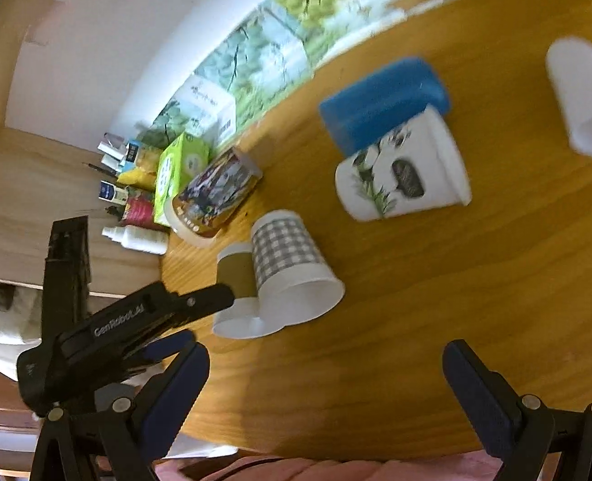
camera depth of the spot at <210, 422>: 338 millimeters
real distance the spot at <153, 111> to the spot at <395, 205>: 473 millimeters
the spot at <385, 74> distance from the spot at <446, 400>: 263 millimeters
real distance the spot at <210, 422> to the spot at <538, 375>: 408 millimeters
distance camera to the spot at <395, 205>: 182 millimeters
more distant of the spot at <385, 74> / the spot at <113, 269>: the spot at <113, 269>
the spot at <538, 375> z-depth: 122 millimeters
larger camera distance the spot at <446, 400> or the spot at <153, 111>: the spot at <153, 111>
